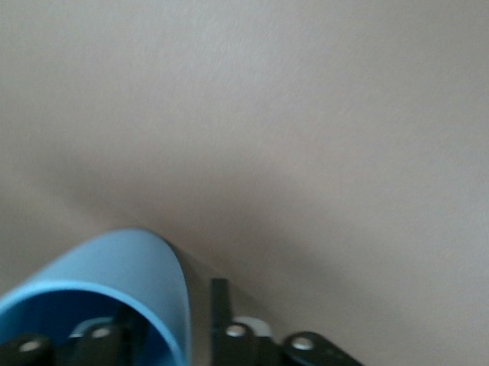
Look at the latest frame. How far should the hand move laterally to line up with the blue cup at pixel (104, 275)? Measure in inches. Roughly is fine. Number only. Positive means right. -1
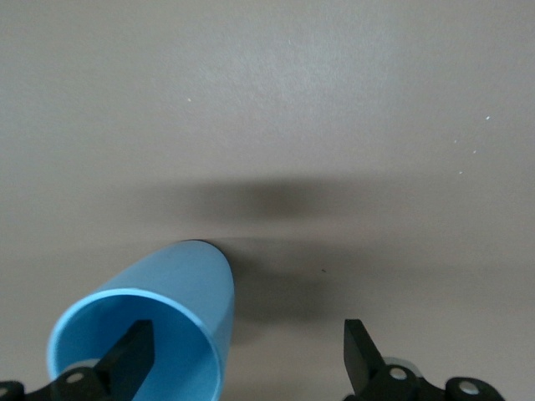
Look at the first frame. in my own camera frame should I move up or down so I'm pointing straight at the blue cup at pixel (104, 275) up
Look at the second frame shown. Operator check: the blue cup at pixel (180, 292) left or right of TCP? left
